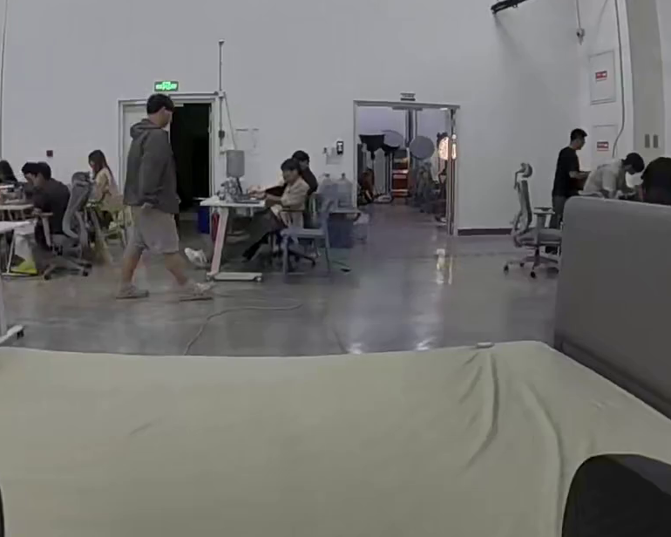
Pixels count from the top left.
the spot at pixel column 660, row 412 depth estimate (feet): 3.6
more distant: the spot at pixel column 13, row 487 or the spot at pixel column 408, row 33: spot at pixel column 408, row 33
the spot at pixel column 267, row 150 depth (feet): 23.1
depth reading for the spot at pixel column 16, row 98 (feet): 20.2
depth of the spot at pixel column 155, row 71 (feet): 21.4
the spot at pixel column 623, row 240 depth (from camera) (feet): 4.2
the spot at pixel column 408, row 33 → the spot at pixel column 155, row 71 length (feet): 12.8
